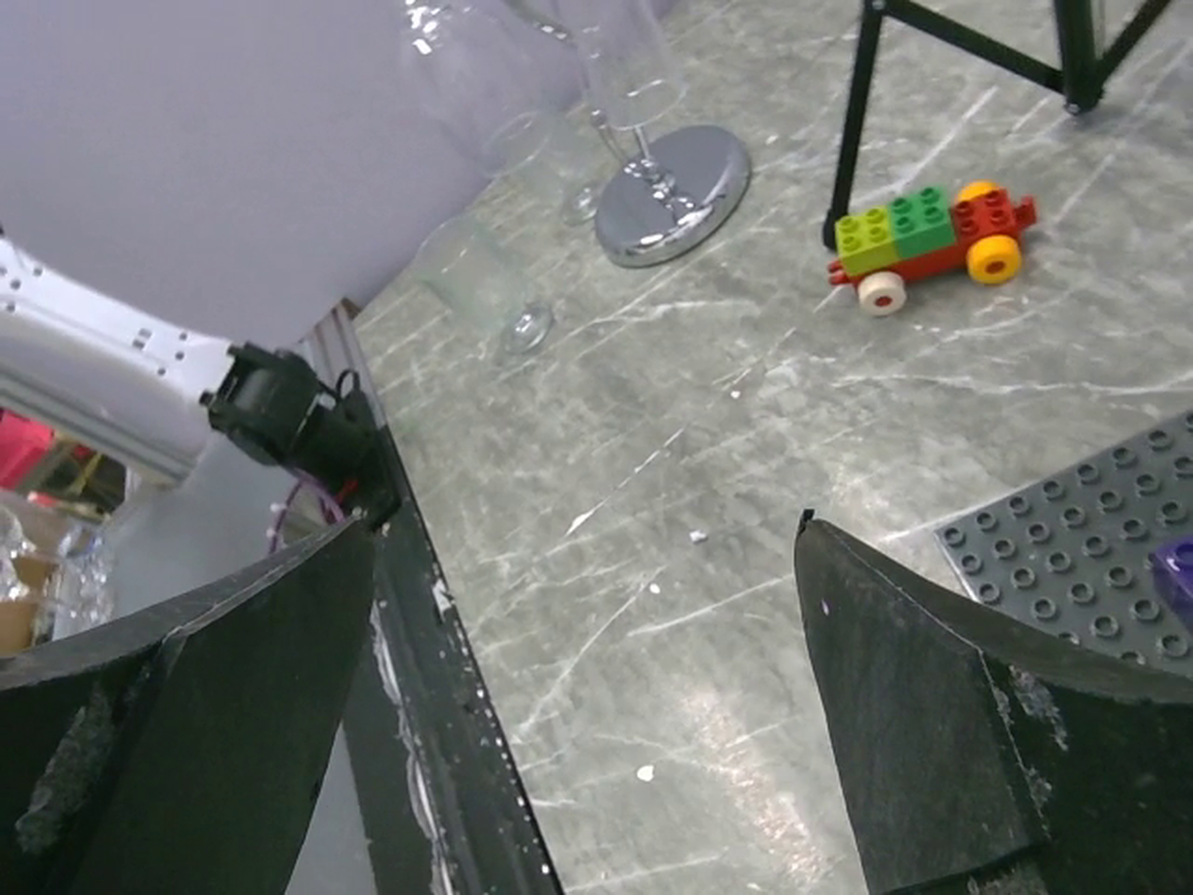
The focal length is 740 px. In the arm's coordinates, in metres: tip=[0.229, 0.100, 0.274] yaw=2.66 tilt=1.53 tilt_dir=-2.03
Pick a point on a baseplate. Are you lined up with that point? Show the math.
Baseplate: pixel (1054, 554)
Spot straight below the gripper: (903, 784)
Offset right in the picture ~ 0.091 m
Offset up in the picture ~ 0.081 m
Picture right, in the arm's axes = (cos(yaw), sin(yaw)) = (cos(2.66), sin(2.66)) = (-0.886, 0.463)
Picture up, in the arm's axes = (-sin(yaw), cos(yaw)) = (-0.463, -0.886)
Move = offset right * picture right + offset up * picture up = 0.091 * (-0.886, 0.463) + 0.081 * (-0.463, -0.886) = (-0.118, -0.030) m
Goal = tip + move = (0.229, 0.100) + (-0.118, -0.030) = (0.111, 0.070) m
Distance to move = sqrt((-0.118)**2 + (-0.030)**2) = 0.122 m
Lined up (within 0.02 m)? 0.122 >= 0.02, so no
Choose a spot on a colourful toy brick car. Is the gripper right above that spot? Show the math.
Colourful toy brick car: pixel (918, 237)
Spot straight below the gripper: (903, 784)
Offset right in the picture ~ 0.085 m
Offset up in the picture ~ 0.278 m
Picture right, in the arm's axes = (cos(yaw), sin(yaw)) = (cos(2.66), sin(2.66)) = (-0.886, 0.463)
Picture up, in the arm's axes = (-sin(yaw), cos(yaw)) = (-0.463, -0.886)
Move = offset right * picture right + offset up * picture up = 0.085 * (-0.886, 0.463) + 0.278 * (-0.463, -0.886) = (-0.204, -0.207) m
Goal = tip + move = (0.229, 0.100) + (-0.204, -0.207) = (0.025, -0.107) m
Distance to move = sqrt((-0.204)**2 + (-0.207)**2) = 0.291 m
Lined up (within 0.02 m)? 0.291 >= 0.02, so no
